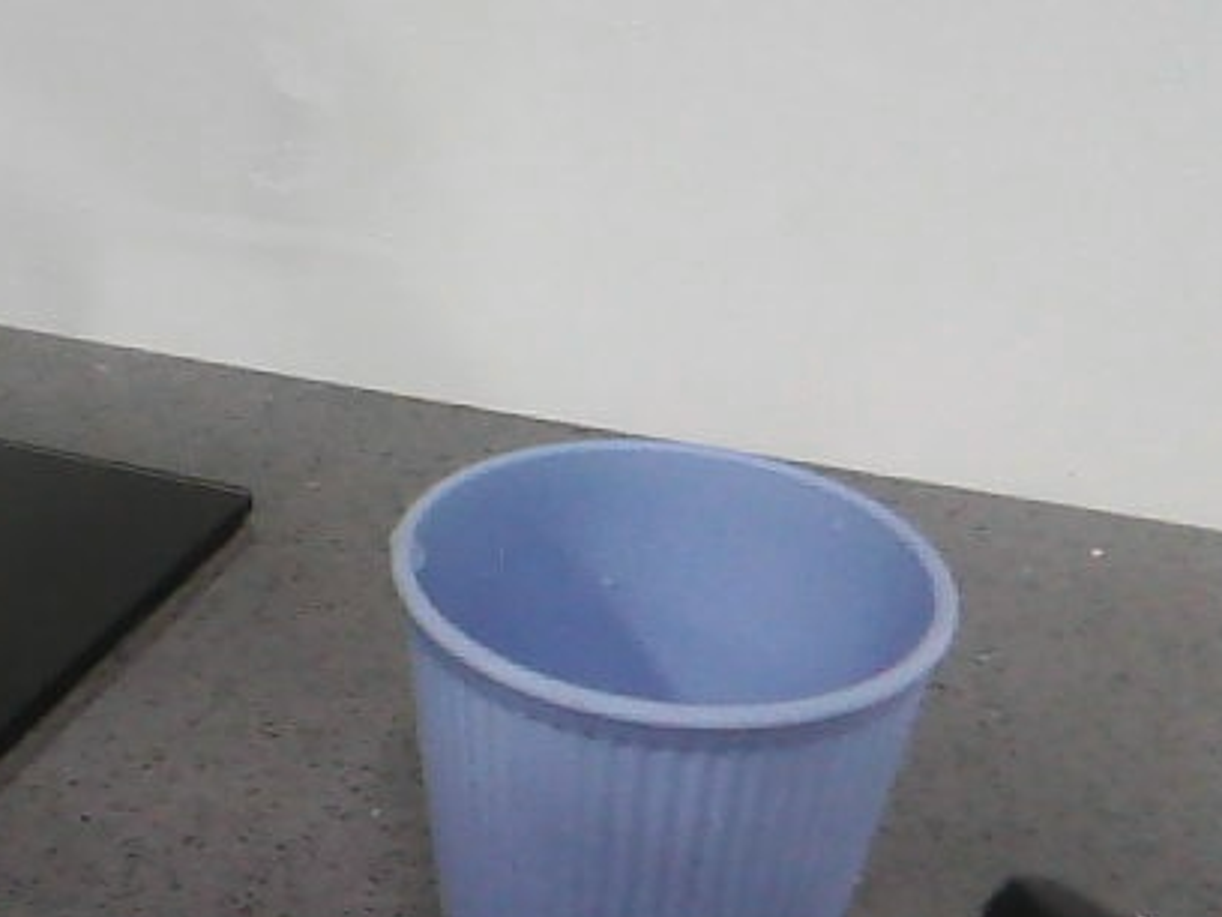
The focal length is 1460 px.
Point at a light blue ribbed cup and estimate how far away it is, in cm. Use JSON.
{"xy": [684, 642], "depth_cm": 24.7}
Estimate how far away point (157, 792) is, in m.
0.337
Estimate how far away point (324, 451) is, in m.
0.489
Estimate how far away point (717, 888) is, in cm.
20.0
